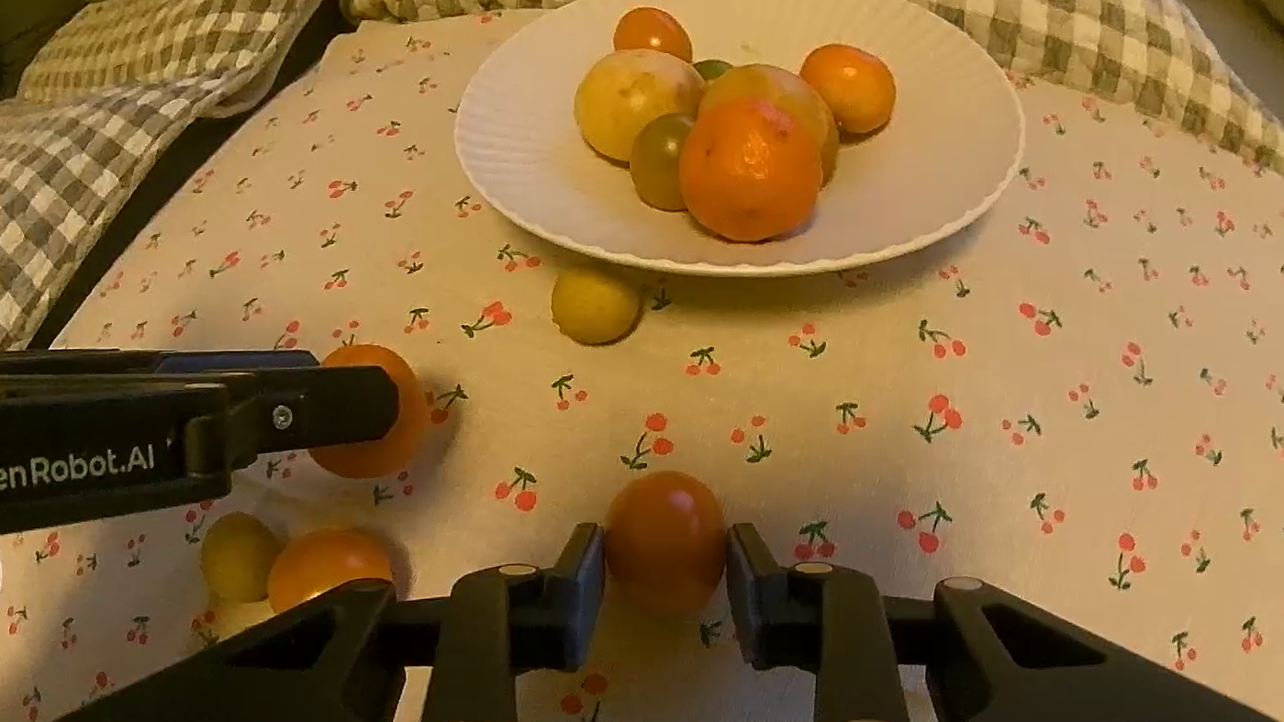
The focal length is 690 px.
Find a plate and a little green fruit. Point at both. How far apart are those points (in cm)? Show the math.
Plate: pixel (921, 179), depth ≈ 21.2 cm
Little green fruit: pixel (595, 307), depth ≈ 20.9 cm
Gap in the image plane ≈ 11.8 cm
Depth gap = 21.2 - 20.9 = 0.3 cm
Total distance = √(gap in the image plane² + depth gap²) = √(11.8² + 0.3²) = 11.8 cm
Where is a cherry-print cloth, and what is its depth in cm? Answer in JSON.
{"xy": [1125, 402], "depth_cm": 19.6}
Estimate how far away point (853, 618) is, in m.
0.084
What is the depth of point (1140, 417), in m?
0.193
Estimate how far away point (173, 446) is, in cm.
9.1
